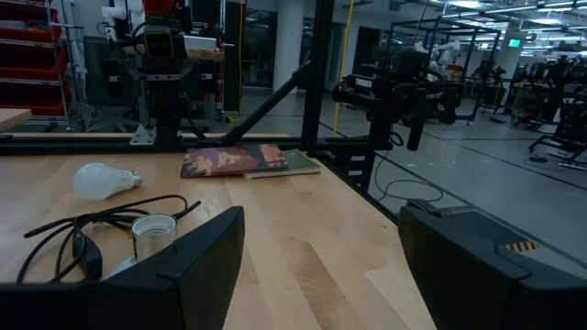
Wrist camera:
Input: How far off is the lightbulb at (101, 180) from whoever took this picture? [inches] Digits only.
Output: 17.7
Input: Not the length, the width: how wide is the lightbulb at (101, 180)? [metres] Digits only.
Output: 0.047
